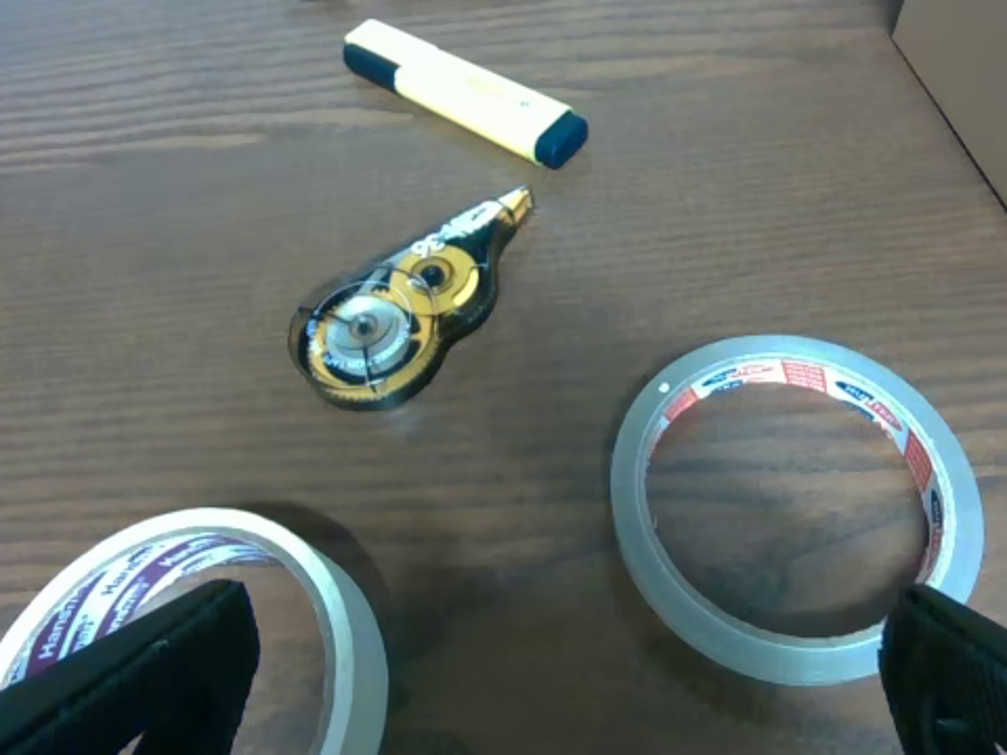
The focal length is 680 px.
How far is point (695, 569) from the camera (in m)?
0.181
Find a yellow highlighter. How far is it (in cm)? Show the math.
Location: (504, 112)
Endpoints: (451, 119), (476, 66)
Span in the image = sqrt((476 - 451)**2 + (119 - 66)**2) = 59 px
Real span ~ 2.4 cm
Distance = focal length * real span / span in the image = 680 * 2.4 / 59 = 27.7 cm
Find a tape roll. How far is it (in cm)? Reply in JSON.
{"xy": [789, 359], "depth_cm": 20.0}
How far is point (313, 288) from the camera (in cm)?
23.9
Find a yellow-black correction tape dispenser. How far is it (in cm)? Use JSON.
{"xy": [378, 324], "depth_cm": 21.5}
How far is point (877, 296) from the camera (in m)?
0.218
